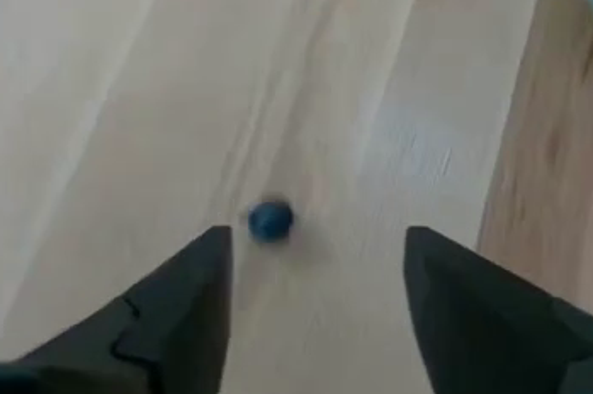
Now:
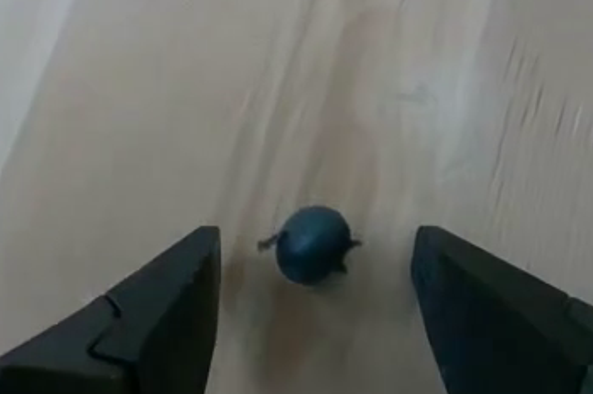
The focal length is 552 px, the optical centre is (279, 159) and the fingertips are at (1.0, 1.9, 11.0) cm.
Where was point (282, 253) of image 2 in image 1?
[252, 225]
